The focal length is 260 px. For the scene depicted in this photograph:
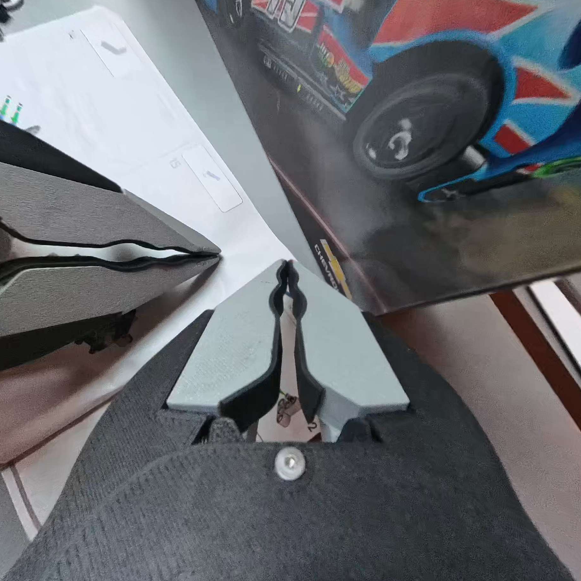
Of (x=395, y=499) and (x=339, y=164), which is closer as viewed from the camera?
(x=395, y=499)

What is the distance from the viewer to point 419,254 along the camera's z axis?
0.282 ft

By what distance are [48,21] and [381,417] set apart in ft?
1.079

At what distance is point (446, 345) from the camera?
178mm

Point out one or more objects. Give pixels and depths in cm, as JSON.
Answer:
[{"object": "booklet page", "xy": [99, 114], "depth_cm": 17.5}]

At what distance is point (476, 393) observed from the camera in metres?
0.174

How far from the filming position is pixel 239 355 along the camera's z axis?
78 millimetres

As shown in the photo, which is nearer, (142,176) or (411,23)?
(411,23)

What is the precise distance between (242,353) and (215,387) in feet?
0.044

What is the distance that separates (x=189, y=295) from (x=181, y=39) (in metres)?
0.208

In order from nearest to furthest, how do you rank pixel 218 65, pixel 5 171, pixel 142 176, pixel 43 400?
pixel 5 171
pixel 43 400
pixel 142 176
pixel 218 65

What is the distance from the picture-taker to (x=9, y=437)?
12.8cm

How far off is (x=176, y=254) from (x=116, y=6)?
0.219 meters

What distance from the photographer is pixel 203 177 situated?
0.171 m

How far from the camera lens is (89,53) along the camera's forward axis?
18.4 cm

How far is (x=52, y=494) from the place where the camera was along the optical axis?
5.14 inches

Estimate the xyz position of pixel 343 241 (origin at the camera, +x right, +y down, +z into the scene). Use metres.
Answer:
(0.027, -0.025, 0.133)

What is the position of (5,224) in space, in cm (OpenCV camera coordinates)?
(-9.9, -2.3, 8.8)
